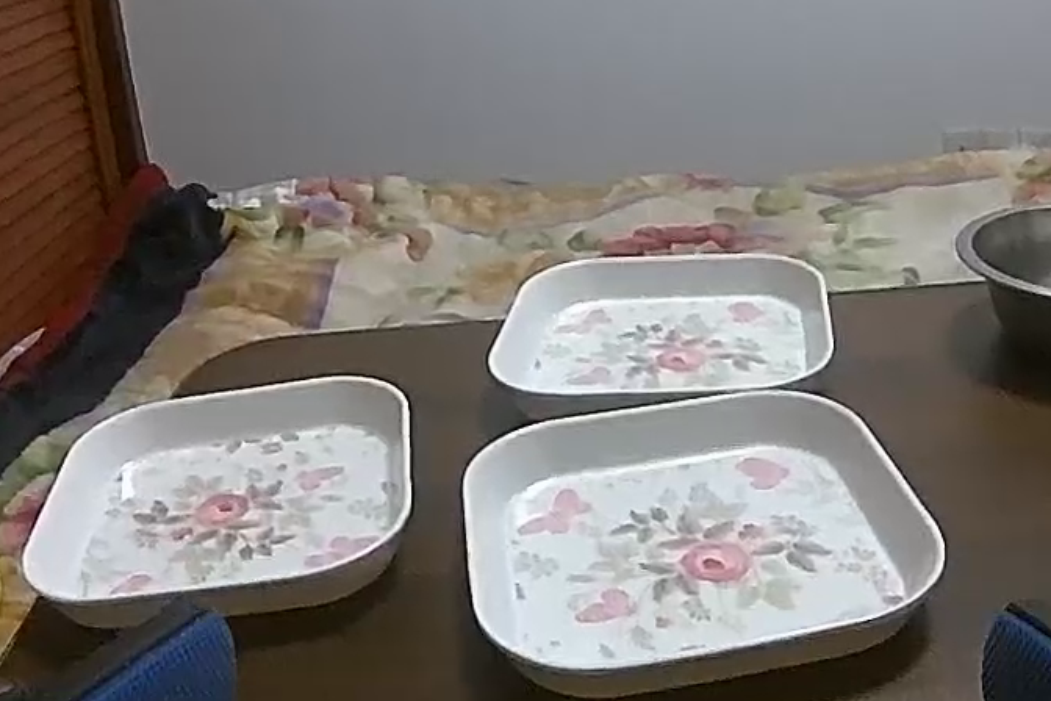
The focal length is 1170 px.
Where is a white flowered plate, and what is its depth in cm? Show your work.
Location: (654, 546)
Edges: (470, 575), (923, 505)
Span in the image = √((923 - 470)² + (575 - 505)²) = 458 px
Actual span ≈ 15.0 cm
Distance = focal length · actual span / span in the image = 1170 · 15.0 / 458 = 38.3 cm
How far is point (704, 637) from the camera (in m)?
0.347
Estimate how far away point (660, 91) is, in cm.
227.7
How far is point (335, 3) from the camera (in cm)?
221.8
